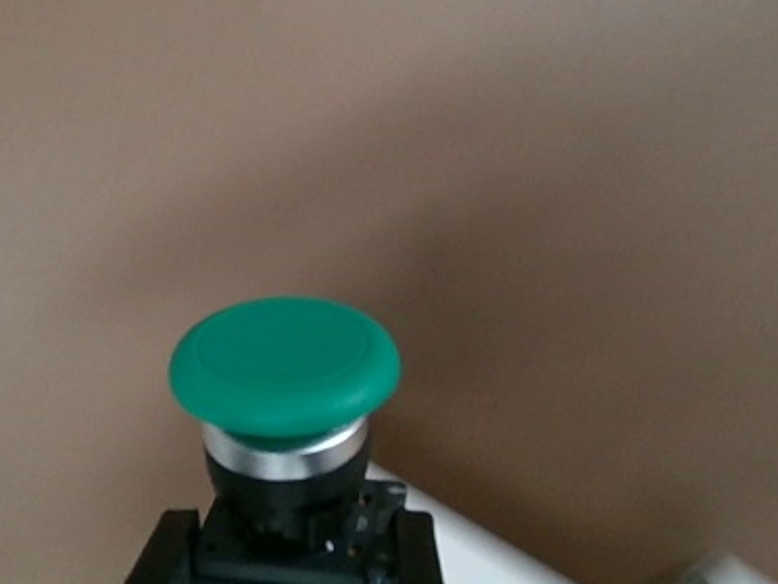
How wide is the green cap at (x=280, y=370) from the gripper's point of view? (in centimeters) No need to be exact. around 4cm
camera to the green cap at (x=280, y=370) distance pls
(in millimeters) around 130mm
